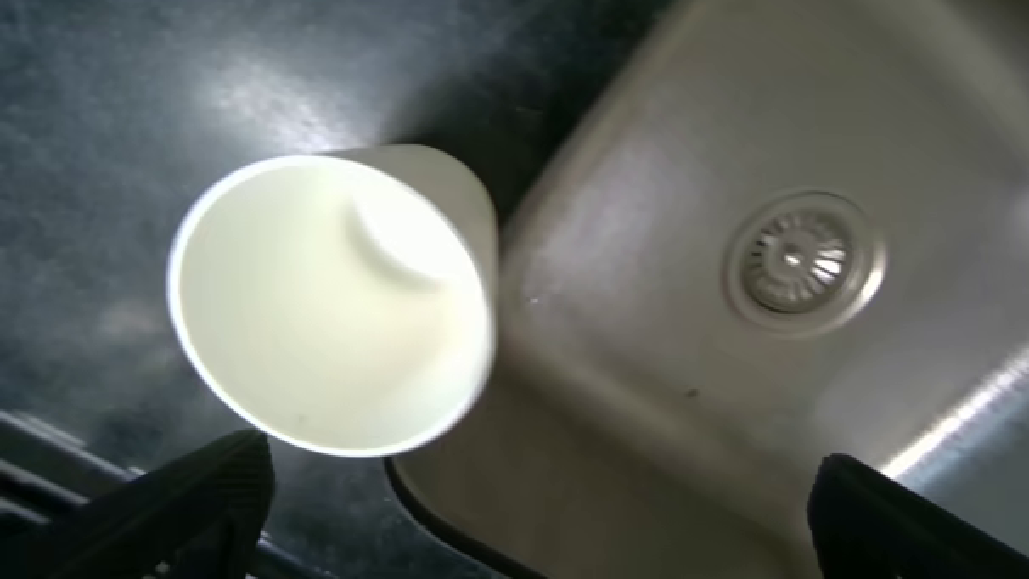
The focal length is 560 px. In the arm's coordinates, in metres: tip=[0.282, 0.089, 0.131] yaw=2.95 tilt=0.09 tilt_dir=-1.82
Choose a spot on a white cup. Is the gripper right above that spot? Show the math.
White cup: pixel (333, 253)
Spot straight below the gripper: (545, 245)
Offset right in the picture: about -0.070 m
Offset up in the picture: about 0.005 m
Picture right, in the arm's axes = (cos(yaw), sin(yaw)) = (cos(2.95), sin(2.95)) = (-0.982, 0.190)
Picture up, in the arm's axes = (-sin(yaw), cos(yaw)) = (-0.190, -0.982)
Move = offset right * picture right + offset up * picture up = -0.070 * (-0.982, 0.190) + 0.005 * (-0.190, -0.982) = (0.068, -0.018) m
New position = tip + move = (0.282, 0.089) + (0.068, -0.018) = (0.350, 0.071) m
Distance to move = sqrt(0.068^2 + (-0.018)^2) = 0.070 m
Lined up (within 0.02 m)? 0.070 >= 0.02, so no
